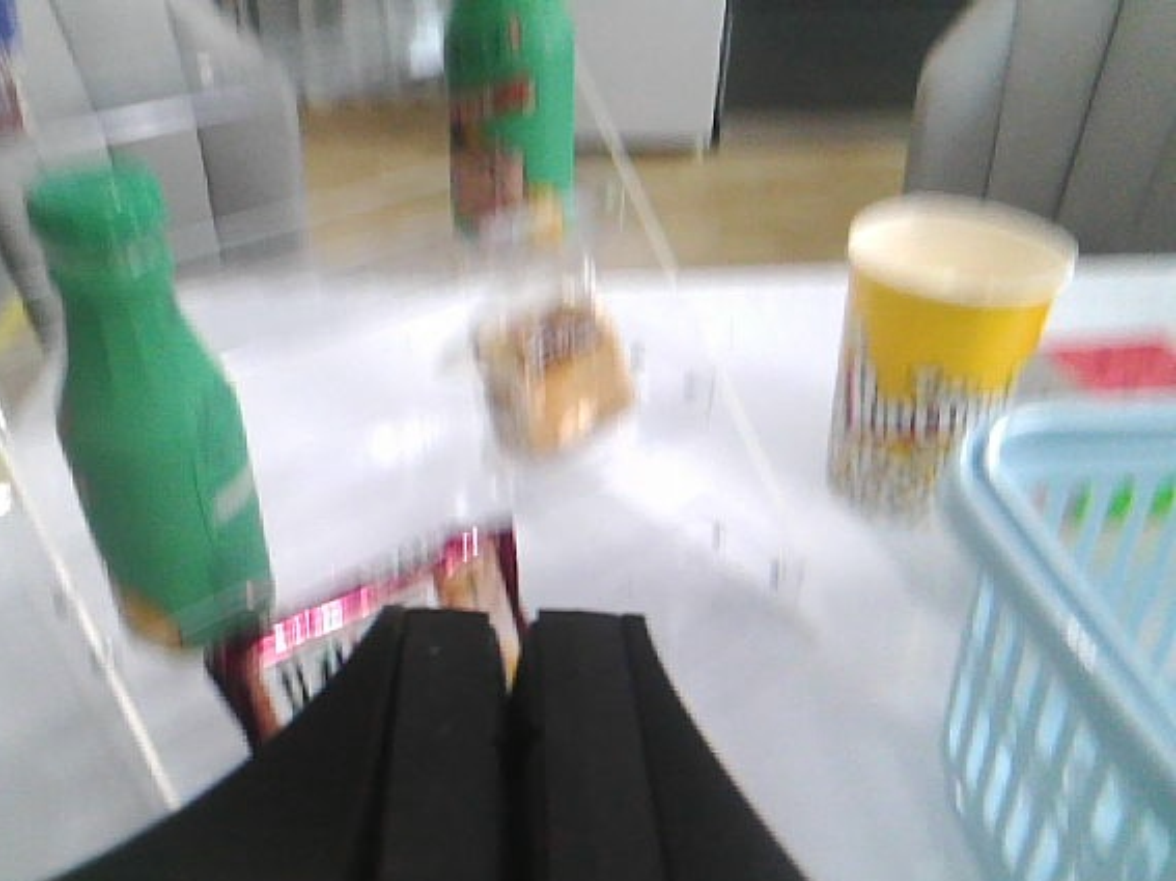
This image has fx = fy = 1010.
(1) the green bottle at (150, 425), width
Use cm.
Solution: Something like 6.0 cm.
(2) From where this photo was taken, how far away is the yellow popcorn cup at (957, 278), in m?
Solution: That's 0.583 m.
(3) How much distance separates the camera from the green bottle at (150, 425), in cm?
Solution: I'd estimate 36.1 cm.
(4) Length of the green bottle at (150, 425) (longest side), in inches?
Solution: That's around 7.4 in.
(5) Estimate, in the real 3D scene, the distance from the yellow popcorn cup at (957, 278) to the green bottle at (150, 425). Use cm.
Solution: The distance is about 45.0 cm.
